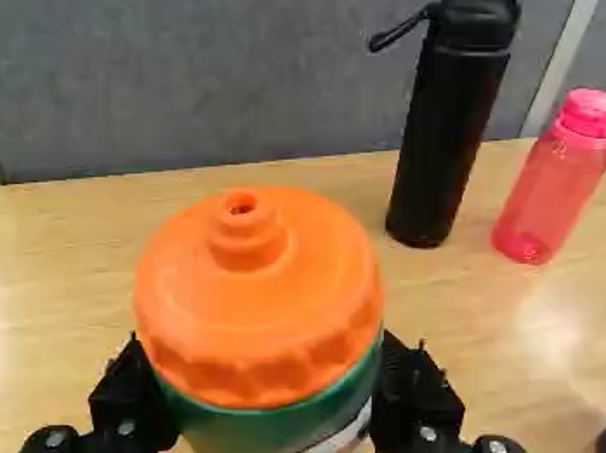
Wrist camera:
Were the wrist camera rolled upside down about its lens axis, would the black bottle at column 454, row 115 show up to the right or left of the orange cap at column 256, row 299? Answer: left
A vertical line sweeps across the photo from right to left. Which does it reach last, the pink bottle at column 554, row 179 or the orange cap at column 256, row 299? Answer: the orange cap
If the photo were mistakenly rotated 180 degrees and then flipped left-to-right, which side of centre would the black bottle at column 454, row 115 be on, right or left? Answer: right
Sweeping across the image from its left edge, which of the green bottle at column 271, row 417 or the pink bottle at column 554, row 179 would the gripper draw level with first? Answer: the green bottle
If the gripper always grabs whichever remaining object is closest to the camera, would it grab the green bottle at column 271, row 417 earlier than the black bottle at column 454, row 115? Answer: yes
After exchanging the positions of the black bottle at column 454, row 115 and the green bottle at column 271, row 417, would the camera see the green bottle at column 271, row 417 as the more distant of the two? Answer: yes
